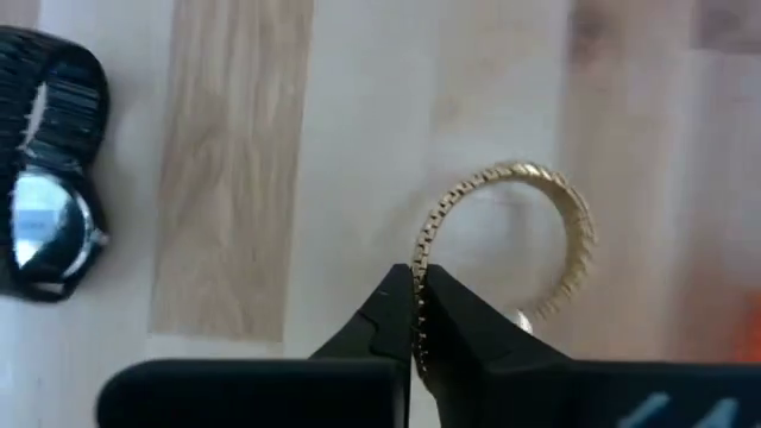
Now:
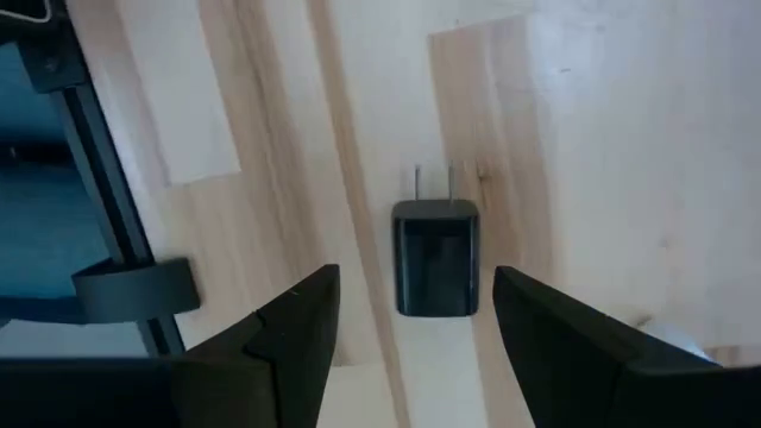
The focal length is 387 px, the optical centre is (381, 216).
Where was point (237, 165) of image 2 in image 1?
out of view
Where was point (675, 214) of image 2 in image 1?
out of view
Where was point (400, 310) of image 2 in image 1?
out of view
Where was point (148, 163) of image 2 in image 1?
out of view
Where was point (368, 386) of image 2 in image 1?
out of view
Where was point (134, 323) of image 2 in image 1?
out of view
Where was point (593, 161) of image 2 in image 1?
out of view
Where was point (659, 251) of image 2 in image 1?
out of view
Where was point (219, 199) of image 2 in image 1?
out of view
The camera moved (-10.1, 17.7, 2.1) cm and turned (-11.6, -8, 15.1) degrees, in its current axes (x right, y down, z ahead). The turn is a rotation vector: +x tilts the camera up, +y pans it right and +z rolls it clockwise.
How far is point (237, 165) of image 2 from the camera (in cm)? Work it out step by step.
In image 1: out of view, so can't triangulate
Depth by eye ≈ 16.5 cm
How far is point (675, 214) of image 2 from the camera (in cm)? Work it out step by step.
In image 1: out of view, so can't triangulate
Depth by eye ≈ 15.3 cm
